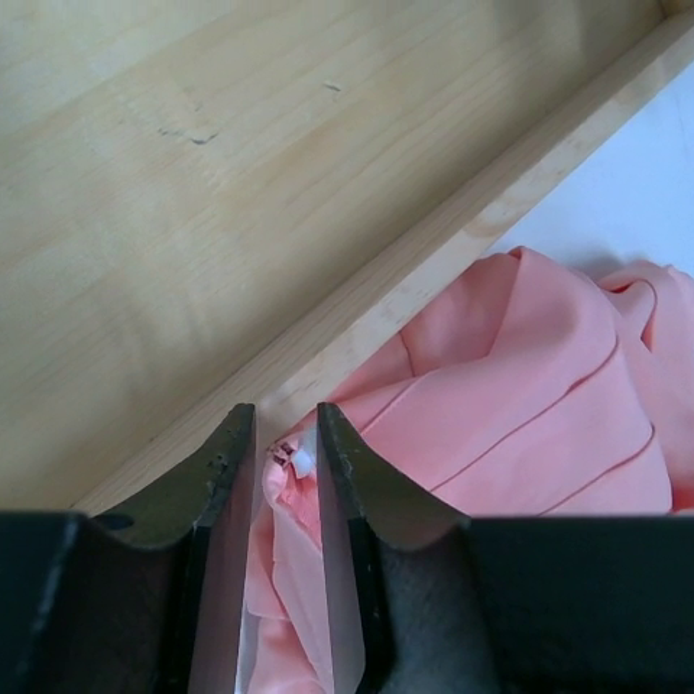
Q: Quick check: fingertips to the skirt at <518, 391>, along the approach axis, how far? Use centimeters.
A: approx. 4.8 cm
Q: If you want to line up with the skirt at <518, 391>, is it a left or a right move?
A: right
